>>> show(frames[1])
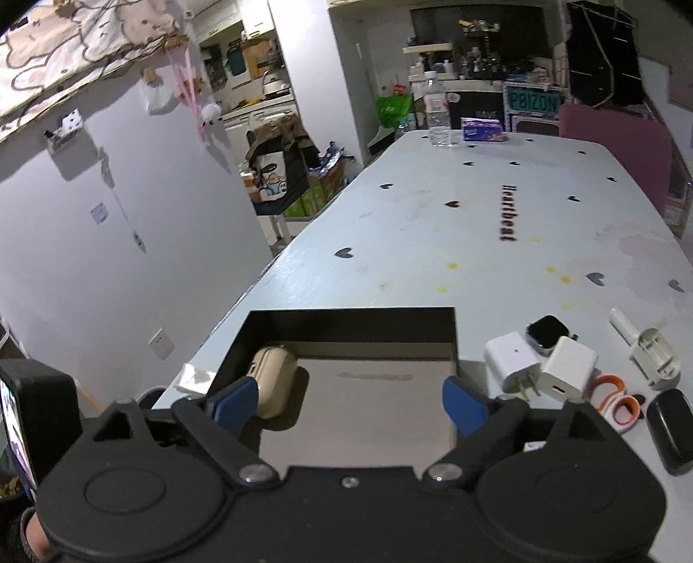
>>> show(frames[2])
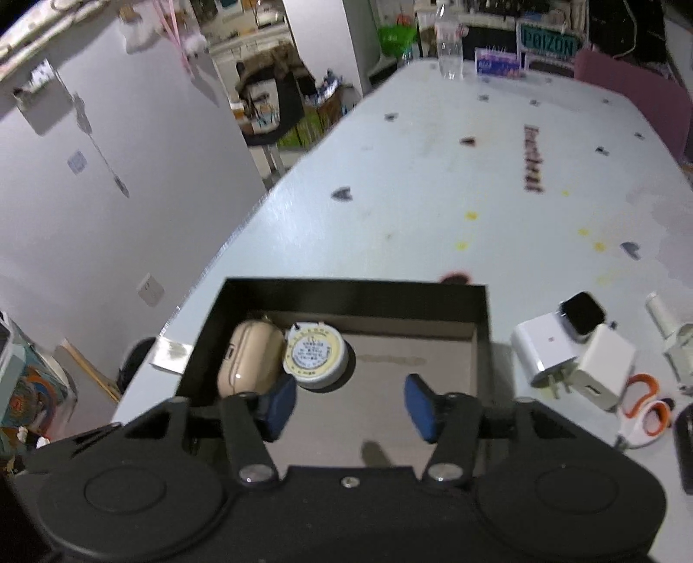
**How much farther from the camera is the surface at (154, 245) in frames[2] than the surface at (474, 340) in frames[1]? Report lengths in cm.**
66.3

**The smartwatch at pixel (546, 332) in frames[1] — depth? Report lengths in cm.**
28.4

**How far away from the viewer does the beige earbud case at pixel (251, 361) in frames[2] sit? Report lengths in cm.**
22.6

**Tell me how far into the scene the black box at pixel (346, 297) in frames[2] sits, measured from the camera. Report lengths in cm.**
23.4

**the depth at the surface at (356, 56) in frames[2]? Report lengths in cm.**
162.5

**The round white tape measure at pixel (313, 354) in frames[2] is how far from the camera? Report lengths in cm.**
24.5

